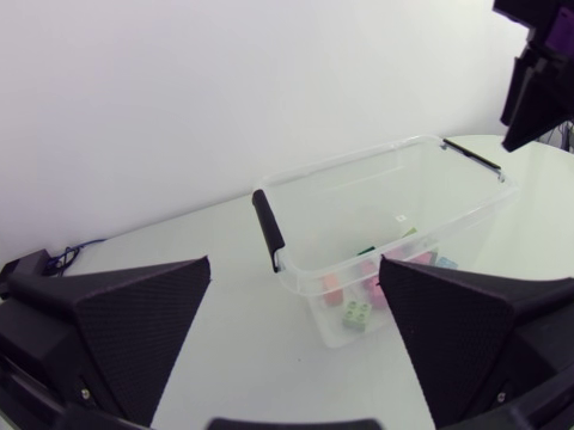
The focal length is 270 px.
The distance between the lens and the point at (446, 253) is 0.26 m.
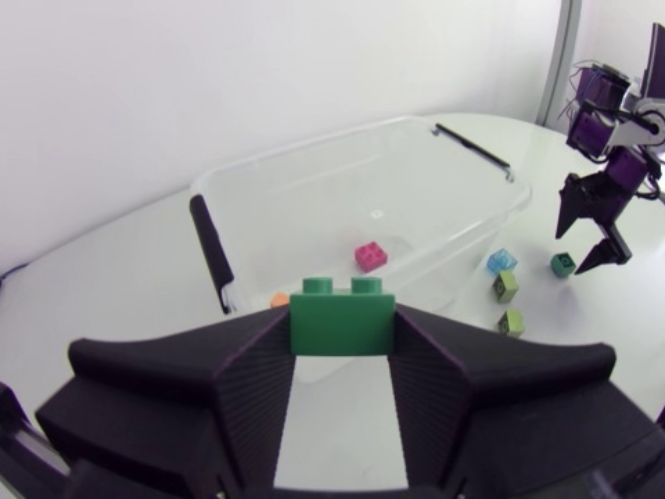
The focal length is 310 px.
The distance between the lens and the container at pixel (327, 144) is 0.32 m.
